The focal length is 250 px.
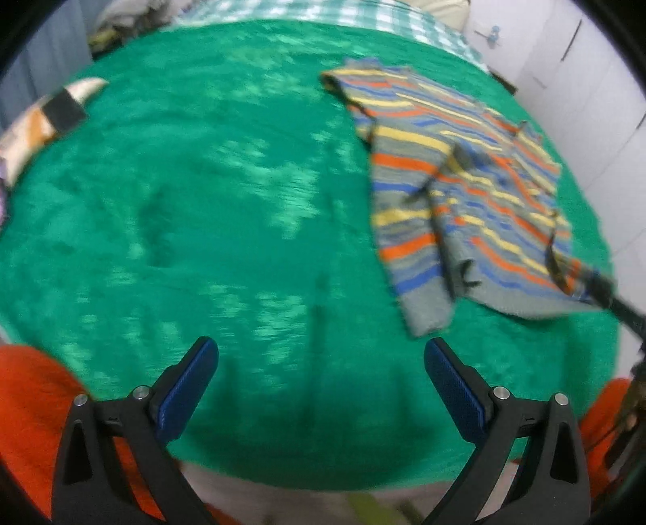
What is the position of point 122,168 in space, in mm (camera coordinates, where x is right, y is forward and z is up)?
(-228, 206, 117)

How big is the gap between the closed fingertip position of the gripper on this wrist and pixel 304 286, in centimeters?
5.2

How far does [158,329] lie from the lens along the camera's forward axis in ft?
0.470

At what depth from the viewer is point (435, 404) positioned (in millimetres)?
147

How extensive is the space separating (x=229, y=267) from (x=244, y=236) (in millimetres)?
28

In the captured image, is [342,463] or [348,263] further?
[348,263]

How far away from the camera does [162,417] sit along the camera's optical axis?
0.182 ft

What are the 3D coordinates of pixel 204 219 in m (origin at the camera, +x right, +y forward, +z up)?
(-0.096, 0.191, 0.041)

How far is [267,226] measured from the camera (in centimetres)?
19.6

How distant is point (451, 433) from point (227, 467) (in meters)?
0.158

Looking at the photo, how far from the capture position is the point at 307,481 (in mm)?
114

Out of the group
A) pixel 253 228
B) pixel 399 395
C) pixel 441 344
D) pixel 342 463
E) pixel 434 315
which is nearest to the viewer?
pixel 441 344

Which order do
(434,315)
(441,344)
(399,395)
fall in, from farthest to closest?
(434,315), (399,395), (441,344)

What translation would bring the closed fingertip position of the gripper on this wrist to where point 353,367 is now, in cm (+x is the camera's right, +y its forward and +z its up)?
(2.2, 2.4, -3.0)

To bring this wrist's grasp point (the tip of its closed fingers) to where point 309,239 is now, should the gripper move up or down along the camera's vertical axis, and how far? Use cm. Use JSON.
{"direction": "up", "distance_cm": 5.8}

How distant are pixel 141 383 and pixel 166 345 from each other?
0.035 metres

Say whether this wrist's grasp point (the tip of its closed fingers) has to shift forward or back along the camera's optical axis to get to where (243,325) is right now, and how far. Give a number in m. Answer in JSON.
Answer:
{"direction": "forward", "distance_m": 0.026}

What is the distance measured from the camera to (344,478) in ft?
0.384

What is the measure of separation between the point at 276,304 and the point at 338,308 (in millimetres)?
43

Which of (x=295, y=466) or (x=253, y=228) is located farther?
(x=253, y=228)

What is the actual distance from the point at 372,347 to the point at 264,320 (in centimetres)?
7.5

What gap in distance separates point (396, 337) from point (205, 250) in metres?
0.157

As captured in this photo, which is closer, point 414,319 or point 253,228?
point 414,319

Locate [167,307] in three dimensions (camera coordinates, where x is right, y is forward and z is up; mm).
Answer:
(-107, 152, -27)

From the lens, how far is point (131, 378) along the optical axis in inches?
4.85

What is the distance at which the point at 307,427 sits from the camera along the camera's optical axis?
0.132m

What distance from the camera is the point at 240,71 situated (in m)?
0.299
